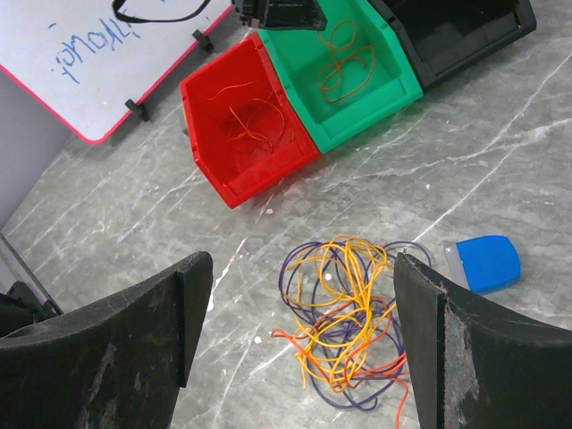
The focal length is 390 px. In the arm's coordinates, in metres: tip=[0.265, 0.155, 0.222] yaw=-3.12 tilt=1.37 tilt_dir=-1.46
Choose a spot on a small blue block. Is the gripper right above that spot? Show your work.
Small blue block: at (487, 254)
Where the gripper would land: (414, 343)
Gap right in the image ≈ 0.069 m
Gap up in the image ≈ 0.062 m
Image right, in the arm's axes = (cos(yaw), sin(yaw)) = (cos(-3.12), sin(-3.12)) = (-1.000, -0.022)
Image up, in the arm's axes = (-sin(yaw), cos(yaw)) = (0.022, -1.000)
Move = gap right * image right + gap up * image up = 0.069 * (-1.000, -0.022) + 0.062 * (0.022, -1.000) = (-0.068, -0.064) m
Target = tip + move = (0.265, 0.155) + (-0.068, -0.064) = (0.197, 0.091) m
Length of the move = sqrt((-0.068)^2 + (-0.064)^2) = 0.093 m
Lined up (within 0.02 m)? 0.093 >= 0.02, so no
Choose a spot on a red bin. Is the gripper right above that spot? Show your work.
Red bin: at (253, 145)
Where the gripper would land: (414, 343)
Gap right in the image ≈ -0.178 m
Gap up in the image ≈ 0.255 m
Image right, in the arm's axes = (cos(yaw), sin(yaw)) = (cos(-3.12), sin(-3.12)) = (-1.000, -0.022)
Image up, in the arm's axes = (-sin(yaw), cos(yaw)) = (0.022, -1.000)
Move = gap right * image right + gap up * image up = -0.178 * (-1.000, -0.022) + 0.255 * (0.022, -1.000) = (0.184, -0.251) m
Target = tip + move = (0.265, 0.155) + (0.184, -0.251) = (0.449, -0.096) m
Length of the move = sqrt(0.184^2 + (-0.251)^2) = 0.311 m
Lined up (within 0.02 m)? 0.311 >= 0.02, so no
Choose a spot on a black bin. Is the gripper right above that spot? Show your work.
Black bin: at (464, 40)
Where the gripper would land: (414, 343)
Gap right in the image ≈ 0.088 m
Gap up in the image ≈ 0.271 m
Image right, in the arm's axes = (cos(yaw), sin(yaw)) = (cos(-3.12), sin(-3.12)) = (-1.000, -0.022)
Image up, in the arm's axes = (-sin(yaw), cos(yaw)) = (0.022, -1.000)
Move = gap right * image right + gap up * image up = 0.088 * (-1.000, -0.022) + 0.271 * (0.022, -1.000) = (-0.082, -0.273) m
Target = tip + move = (0.265, 0.155) + (-0.082, -0.273) = (0.183, -0.118) m
Length of the move = sqrt((-0.082)^2 + (-0.273)^2) = 0.285 m
Lined up (within 0.02 m)? 0.285 >= 0.02, so no
